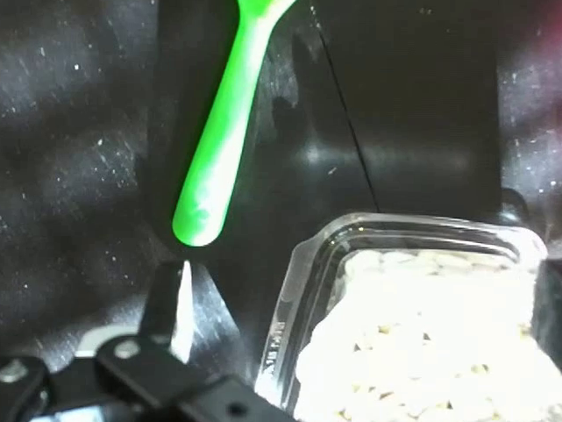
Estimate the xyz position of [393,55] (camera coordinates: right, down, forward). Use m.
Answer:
(0.047, -0.066, 0.274)

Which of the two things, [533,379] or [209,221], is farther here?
[533,379]

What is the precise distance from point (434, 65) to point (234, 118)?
90 millimetres

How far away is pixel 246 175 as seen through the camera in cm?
28.6

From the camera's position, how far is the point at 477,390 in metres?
0.316

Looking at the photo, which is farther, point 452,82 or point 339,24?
point 452,82

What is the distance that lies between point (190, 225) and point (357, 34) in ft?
0.351

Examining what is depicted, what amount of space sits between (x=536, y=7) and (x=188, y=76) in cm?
14.9

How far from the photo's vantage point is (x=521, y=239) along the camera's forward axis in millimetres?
330

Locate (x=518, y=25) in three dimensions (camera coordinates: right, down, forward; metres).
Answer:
(0.100, -0.079, 0.279)

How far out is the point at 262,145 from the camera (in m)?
0.281

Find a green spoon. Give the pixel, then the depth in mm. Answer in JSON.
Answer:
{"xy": [231, 106], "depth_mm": 260}

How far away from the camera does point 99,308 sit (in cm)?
30.2

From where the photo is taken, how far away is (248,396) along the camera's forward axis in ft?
0.308

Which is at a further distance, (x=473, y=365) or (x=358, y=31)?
(x=473, y=365)

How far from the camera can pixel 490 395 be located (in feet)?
1.042

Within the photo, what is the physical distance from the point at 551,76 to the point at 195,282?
187mm

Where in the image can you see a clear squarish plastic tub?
(283,325)

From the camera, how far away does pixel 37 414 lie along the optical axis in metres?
0.098
